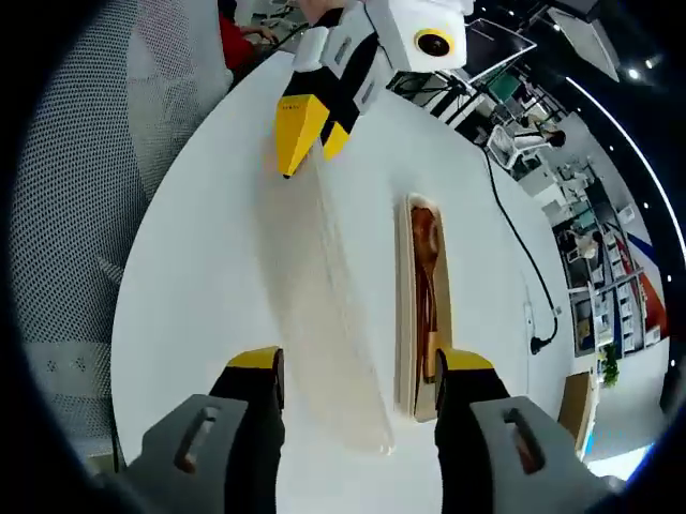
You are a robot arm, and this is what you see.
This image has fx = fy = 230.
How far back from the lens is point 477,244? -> Maybe 12.7 in.
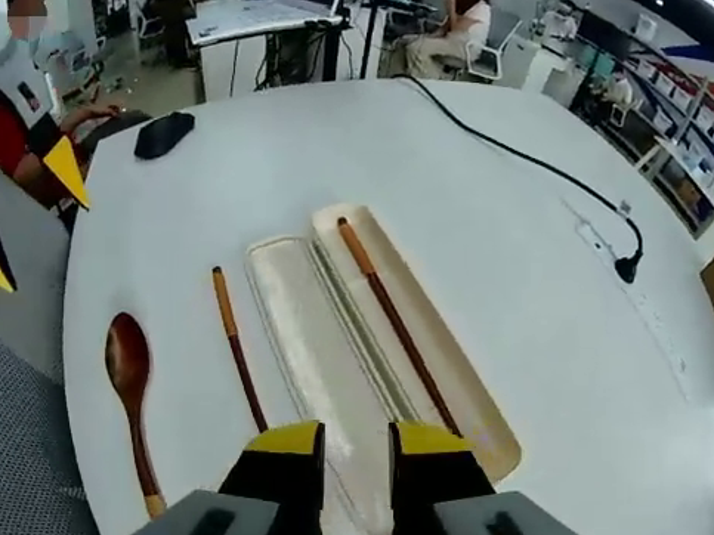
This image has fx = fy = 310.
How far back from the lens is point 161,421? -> Maybe 6.2 in.
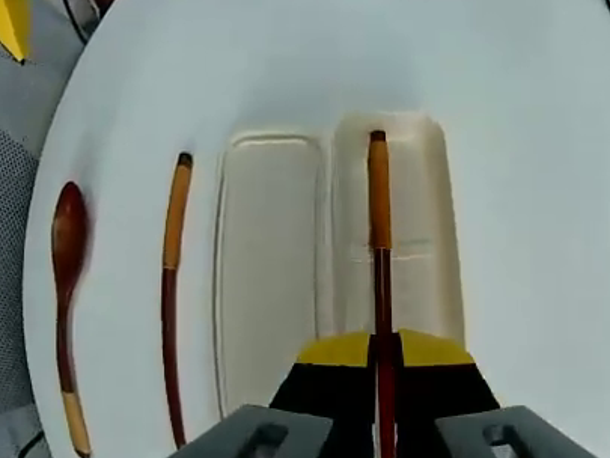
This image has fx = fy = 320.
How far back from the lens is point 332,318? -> Maybe 5.5 in.
